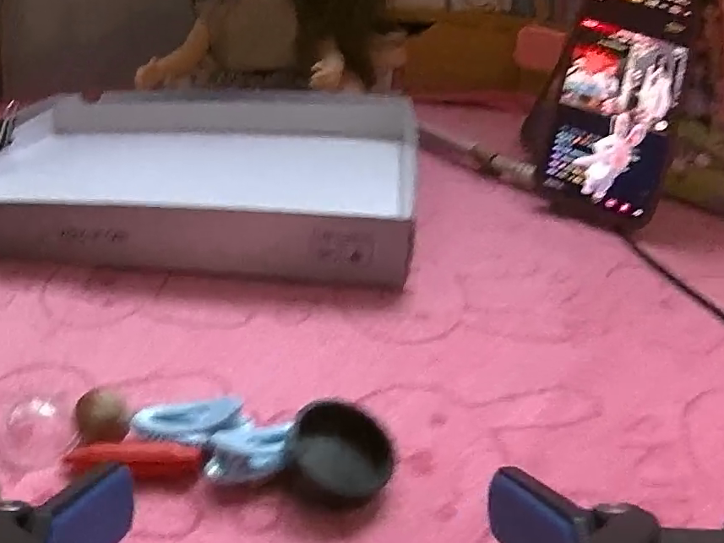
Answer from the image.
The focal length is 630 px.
Prompt: If a strip of tape covers one side edge of the picture far enough to hide the phone located at 606,153 but not the doll located at 286,4, which edge is it on: right or left?
Response: Right

Prompt: Would someone be mistaken to describe the black cap located at 338,453 as bigger than the phone located at 606,153?
Response: Yes

Prompt: If a grasp were aimed at the exact centre of this view, on which side of the gripper would the phone located at 606,153 be, left or right?
Response: Right

Prompt: Which would leave less of the scene visible when the robot holds it up to its camera, the phone located at 606,153 or the black cap located at 338,453?
Response: The phone

Prompt: Suppose the black cap located at 338,453 were placed in the doll located at 286,4's spot. Would it appear larger in the camera image than it does now?
Response: No

Prompt: For which would a laser rangefinder at the camera measure a longer light flight time: the doll located at 286,4 or the black cap located at 338,453?
Response: The doll

